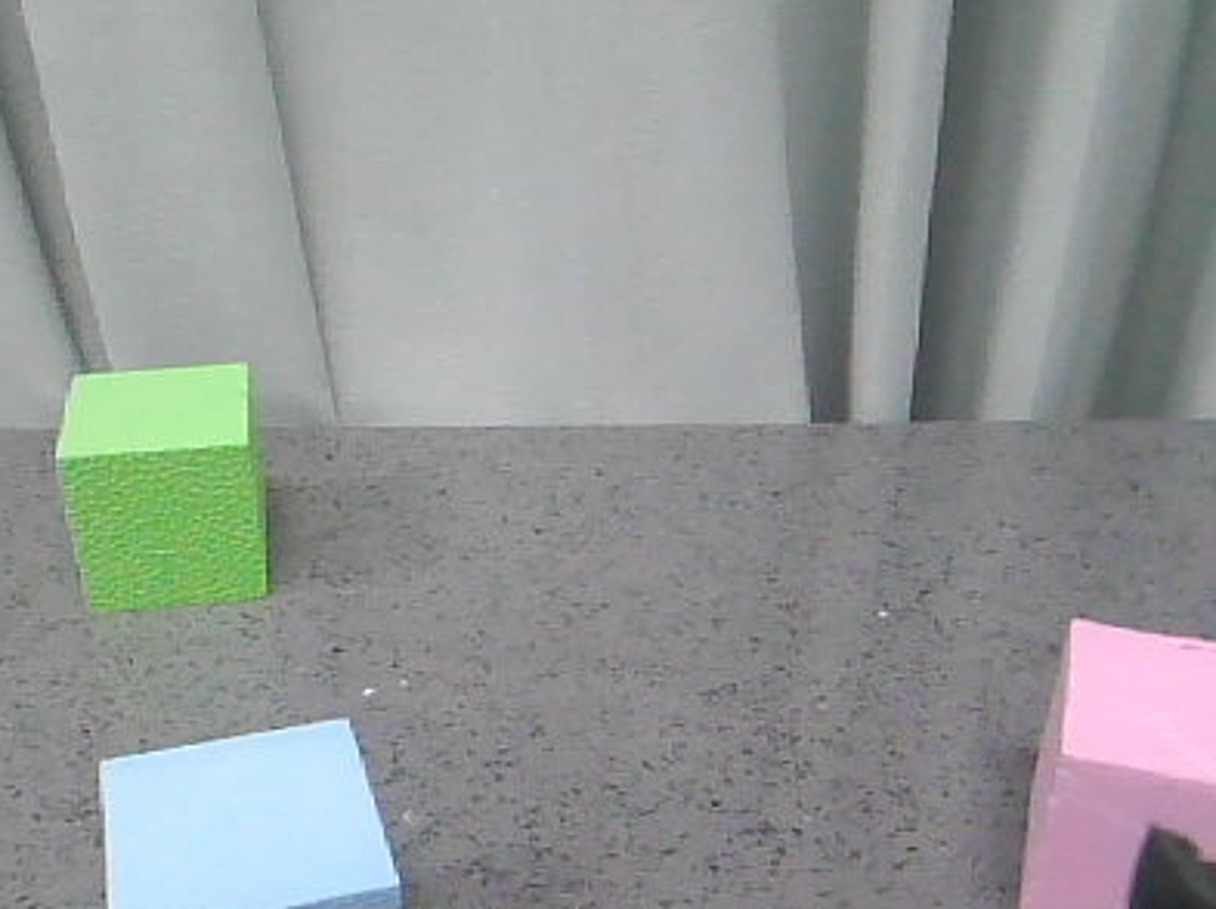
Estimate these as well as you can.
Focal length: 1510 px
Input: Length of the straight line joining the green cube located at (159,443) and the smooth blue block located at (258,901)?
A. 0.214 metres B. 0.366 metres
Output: A
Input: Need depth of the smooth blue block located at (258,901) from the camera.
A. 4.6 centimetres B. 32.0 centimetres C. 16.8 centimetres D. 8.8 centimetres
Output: B
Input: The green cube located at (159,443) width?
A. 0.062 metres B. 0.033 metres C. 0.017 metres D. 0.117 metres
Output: A
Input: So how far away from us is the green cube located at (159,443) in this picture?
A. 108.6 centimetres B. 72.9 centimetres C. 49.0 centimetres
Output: C
